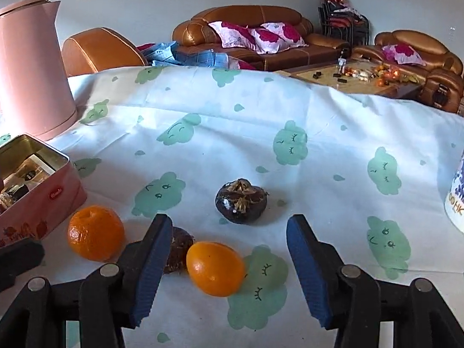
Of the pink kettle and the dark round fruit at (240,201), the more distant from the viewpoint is the pink kettle.
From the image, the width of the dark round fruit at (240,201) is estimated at 4.1 cm.
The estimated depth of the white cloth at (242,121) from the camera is 34.2 cm.
